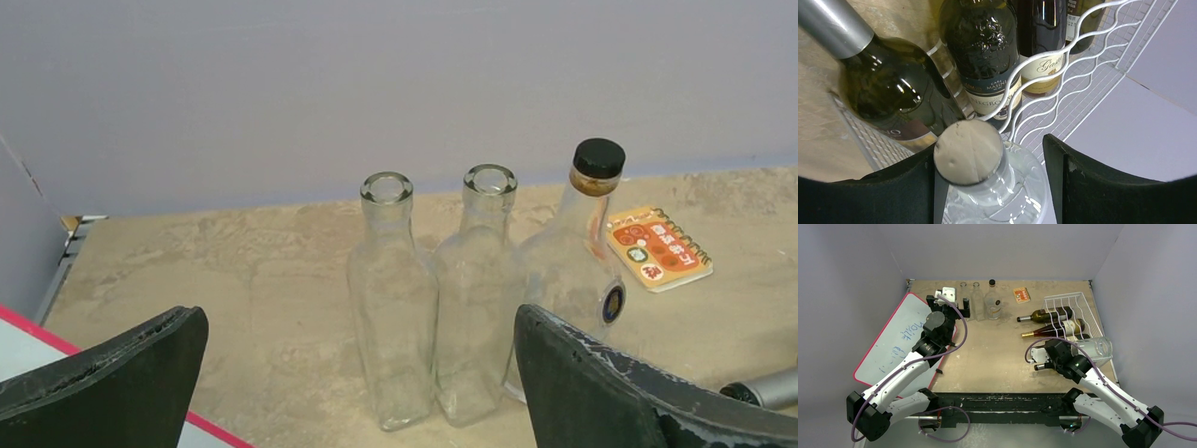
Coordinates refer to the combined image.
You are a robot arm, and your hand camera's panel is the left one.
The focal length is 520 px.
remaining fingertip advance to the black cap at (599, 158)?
Approx. 6.1 in.
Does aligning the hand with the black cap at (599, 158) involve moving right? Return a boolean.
True
